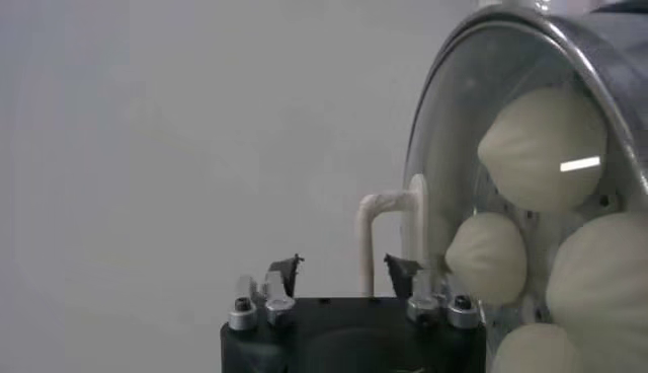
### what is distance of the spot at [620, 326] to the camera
12.6 cm

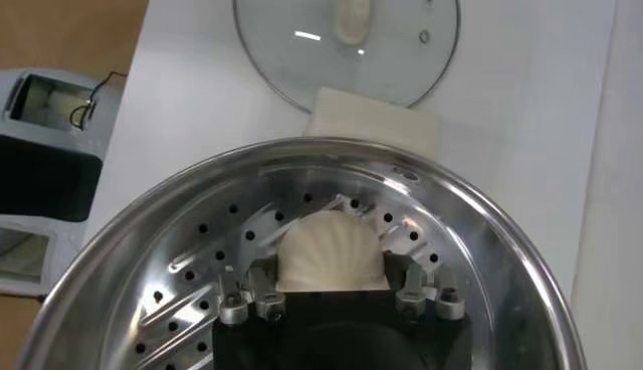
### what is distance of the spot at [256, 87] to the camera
39.7 cm

